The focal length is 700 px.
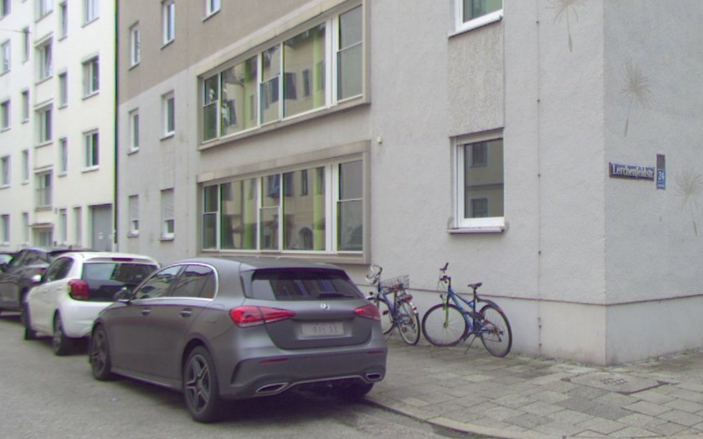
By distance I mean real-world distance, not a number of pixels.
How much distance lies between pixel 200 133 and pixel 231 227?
265cm

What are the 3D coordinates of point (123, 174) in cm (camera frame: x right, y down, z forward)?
(-762, -146, 2534)

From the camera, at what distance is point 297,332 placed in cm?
619

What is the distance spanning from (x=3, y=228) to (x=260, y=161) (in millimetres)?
26869

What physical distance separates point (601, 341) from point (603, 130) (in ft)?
8.11

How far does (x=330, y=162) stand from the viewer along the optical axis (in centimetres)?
1362

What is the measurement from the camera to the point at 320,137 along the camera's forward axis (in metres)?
13.9

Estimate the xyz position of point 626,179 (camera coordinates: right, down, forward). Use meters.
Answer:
(3.38, -0.49, 8.19)

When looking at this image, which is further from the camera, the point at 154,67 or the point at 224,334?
the point at 154,67

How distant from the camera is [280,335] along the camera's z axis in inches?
241

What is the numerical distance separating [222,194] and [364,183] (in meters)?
8.07

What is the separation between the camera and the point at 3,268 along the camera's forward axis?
16320 mm

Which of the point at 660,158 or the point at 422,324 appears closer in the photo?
the point at 660,158

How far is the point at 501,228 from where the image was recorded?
30.8 feet

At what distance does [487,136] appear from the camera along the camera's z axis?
32.5 ft

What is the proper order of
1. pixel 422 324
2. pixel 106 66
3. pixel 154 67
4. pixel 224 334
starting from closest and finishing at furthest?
pixel 224 334 → pixel 422 324 → pixel 154 67 → pixel 106 66

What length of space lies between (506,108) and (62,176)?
25.1 m

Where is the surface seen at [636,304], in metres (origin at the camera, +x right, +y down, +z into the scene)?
(3.55, 1.02, 8.24)

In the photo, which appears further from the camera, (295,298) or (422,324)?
(422,324)

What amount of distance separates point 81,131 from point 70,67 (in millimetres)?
2814

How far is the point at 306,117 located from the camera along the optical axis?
1414 cm

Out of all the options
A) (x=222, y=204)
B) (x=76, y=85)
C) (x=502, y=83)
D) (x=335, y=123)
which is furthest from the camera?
(x=76, y=85)

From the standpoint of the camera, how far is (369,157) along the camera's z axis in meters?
12.3
